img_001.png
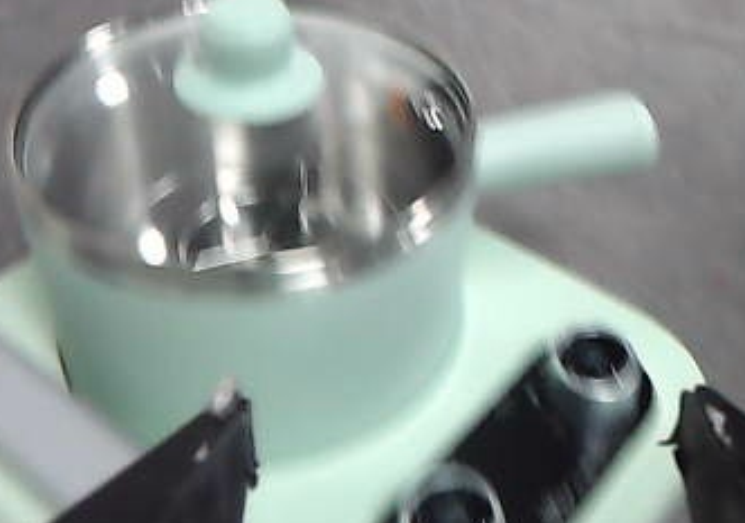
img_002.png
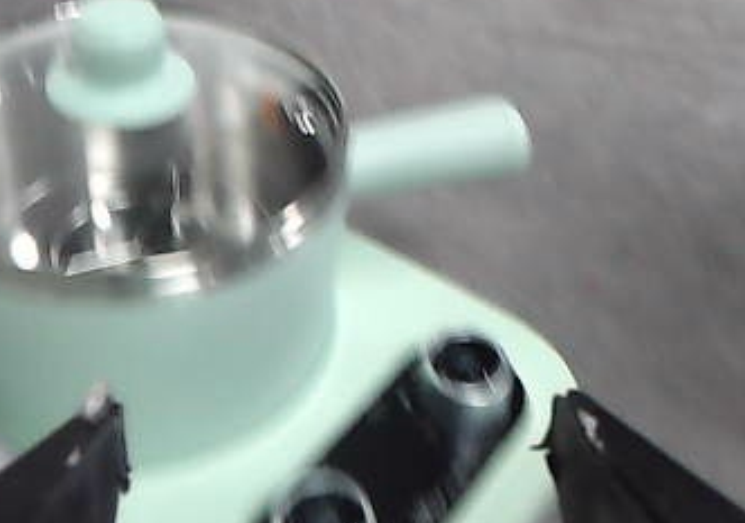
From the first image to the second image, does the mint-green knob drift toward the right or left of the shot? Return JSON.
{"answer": "left"}

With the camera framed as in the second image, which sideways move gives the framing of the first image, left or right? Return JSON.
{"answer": "left"}

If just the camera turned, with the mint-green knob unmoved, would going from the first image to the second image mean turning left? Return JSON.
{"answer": "no"}

